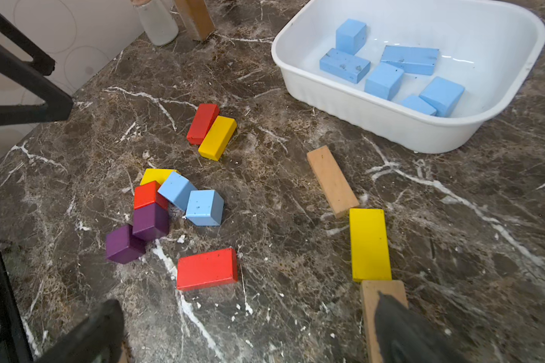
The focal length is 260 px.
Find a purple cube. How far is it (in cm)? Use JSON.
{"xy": [126, 248], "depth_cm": 28.1}
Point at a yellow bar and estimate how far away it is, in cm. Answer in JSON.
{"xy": [370, 256], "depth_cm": 22.4}
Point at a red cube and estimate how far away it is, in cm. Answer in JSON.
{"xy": [146, 192], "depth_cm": 31.3}
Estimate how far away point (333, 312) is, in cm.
22.3
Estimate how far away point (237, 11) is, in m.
0.52
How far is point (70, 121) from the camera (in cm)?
49.5
